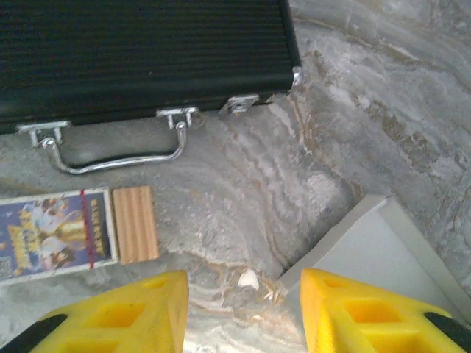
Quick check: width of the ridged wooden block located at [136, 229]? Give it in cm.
3.0 cm
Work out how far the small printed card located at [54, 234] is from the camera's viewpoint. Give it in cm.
21.0 cm
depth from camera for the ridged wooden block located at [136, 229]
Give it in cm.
23.2 cm
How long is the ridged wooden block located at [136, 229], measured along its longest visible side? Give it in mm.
60 mm
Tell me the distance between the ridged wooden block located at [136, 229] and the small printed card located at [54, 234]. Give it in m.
0.057 m
